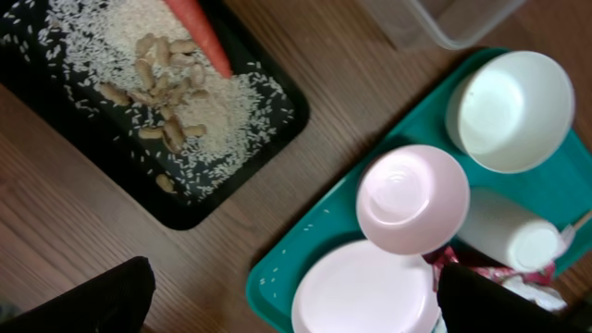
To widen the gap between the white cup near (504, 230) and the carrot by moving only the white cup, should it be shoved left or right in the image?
right
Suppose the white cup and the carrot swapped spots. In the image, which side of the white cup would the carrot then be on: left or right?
right
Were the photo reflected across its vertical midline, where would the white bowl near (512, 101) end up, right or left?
left
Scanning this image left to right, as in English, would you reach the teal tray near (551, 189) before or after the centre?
after
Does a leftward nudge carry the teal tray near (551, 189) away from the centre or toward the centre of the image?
toward the centre
